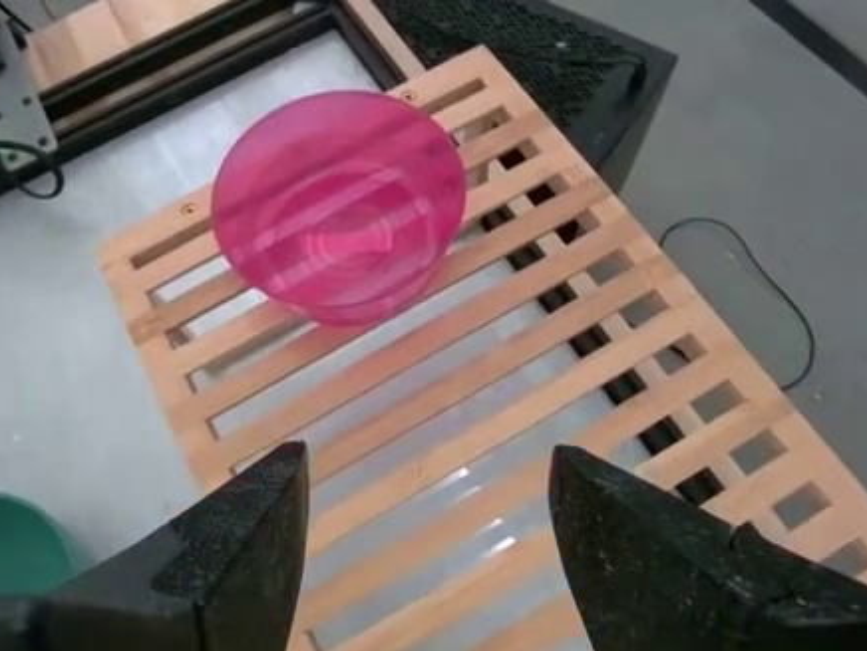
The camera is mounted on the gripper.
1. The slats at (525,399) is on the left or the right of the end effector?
Right
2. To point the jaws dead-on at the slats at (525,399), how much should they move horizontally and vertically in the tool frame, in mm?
Right: 60 mm; down: 65 mm
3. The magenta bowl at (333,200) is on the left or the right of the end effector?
Left
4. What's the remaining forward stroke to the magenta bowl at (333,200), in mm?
Approximately 263 mm
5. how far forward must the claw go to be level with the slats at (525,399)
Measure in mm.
Approximately 179 mm
